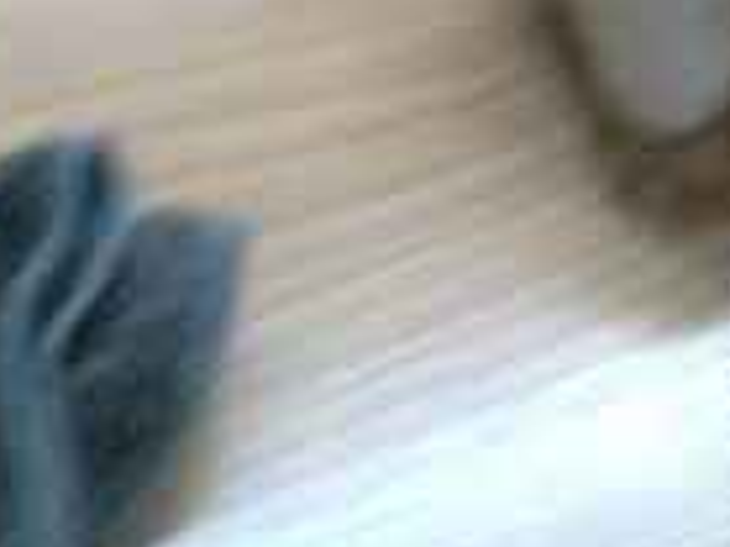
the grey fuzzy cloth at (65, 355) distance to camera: 17.2 cm
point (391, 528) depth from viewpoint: 17.4 cm
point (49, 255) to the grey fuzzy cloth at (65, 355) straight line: 1.8 cm
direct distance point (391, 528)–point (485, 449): 2.1 cm
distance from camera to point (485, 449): 18.4 cm
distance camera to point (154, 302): 18.0 cm
